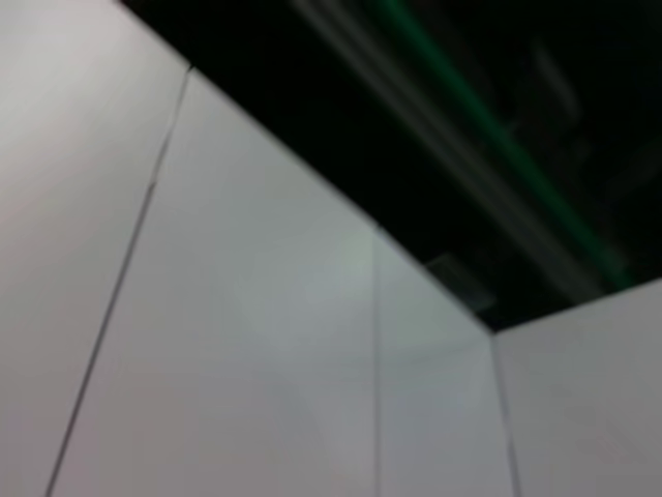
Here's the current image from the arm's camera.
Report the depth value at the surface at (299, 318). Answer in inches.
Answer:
29.5 in.
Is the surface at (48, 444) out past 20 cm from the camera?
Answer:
Yep.
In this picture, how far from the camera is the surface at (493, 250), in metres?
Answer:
2.637 m.
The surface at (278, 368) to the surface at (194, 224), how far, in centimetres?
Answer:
18.1 cm.
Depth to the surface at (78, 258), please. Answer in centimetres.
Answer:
55.2 cm.
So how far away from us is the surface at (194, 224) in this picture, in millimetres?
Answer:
681 mm.
